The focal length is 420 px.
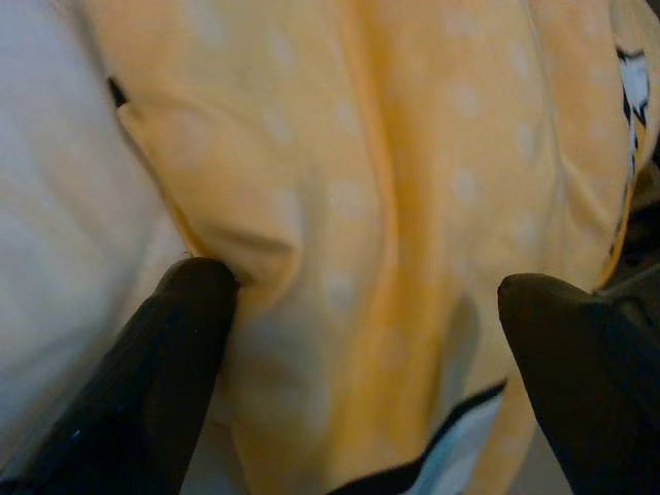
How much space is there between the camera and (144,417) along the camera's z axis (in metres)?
0.061

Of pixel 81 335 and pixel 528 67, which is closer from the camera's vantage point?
pixel 81 335

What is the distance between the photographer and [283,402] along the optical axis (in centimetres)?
9.1

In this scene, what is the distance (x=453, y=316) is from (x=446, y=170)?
0.129 ft

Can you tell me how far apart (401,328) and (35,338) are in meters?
0.079

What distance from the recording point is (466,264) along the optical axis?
0.115 metres

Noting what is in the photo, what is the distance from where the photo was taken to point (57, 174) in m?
0.081

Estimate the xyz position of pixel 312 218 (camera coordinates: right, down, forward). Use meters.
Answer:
(-0.005, -0.006, 0.090)

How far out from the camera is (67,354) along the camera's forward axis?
3.19 inches

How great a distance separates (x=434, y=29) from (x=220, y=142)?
77 mm

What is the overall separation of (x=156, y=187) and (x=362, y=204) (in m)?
0.046

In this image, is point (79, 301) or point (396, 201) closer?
point (79, 301)

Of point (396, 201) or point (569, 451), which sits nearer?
point (569, 451)

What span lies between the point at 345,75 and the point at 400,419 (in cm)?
8.8

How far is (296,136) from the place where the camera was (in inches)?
3.62

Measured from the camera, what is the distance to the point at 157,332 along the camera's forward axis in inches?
2.65

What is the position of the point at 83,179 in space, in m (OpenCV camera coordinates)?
(-0.051, -0.014, 0.084)

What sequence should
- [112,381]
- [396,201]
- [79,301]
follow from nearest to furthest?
[112,381] < [79,301] < [396,201]

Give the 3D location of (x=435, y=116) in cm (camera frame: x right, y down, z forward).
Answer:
(2.8, -3.6, 11.6)

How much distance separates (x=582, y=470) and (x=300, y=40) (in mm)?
105

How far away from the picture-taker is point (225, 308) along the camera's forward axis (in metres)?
0.091

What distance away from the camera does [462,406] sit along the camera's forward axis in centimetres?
12.0

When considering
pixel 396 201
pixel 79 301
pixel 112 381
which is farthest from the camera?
pixel 396 201
